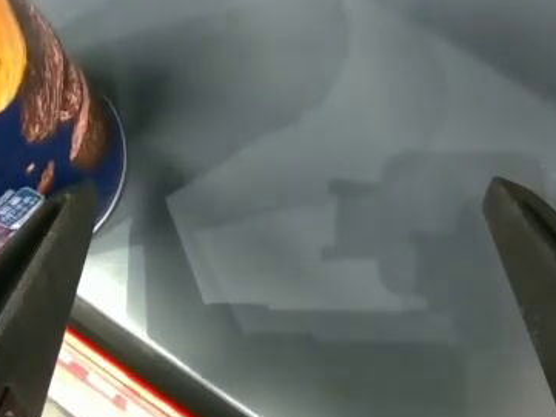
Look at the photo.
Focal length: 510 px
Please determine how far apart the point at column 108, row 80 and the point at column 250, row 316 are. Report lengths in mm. ~91mm
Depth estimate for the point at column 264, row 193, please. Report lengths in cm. It's roughly 16.0cm from the lens.
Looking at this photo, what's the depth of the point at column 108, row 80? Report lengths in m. It's 0.167m away.
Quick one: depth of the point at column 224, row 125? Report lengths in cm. Its depth is about 16.5cm.
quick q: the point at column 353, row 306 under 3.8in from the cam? no
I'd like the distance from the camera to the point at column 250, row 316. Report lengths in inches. About 5.9in from the camera.
